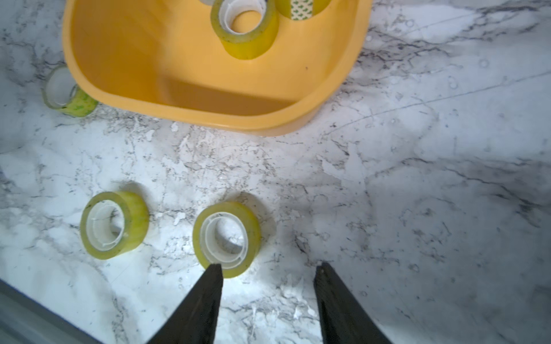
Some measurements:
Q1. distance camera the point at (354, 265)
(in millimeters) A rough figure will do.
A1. 133 mm.

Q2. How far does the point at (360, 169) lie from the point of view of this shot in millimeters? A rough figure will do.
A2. 138 mm.

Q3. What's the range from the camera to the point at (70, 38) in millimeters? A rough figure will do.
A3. 108 mm.

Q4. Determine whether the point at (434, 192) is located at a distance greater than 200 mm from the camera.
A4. No.

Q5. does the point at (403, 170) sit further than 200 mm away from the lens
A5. No.

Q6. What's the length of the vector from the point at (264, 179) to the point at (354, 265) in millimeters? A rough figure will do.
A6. 85 mm.

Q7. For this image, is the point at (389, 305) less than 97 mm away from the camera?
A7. No.

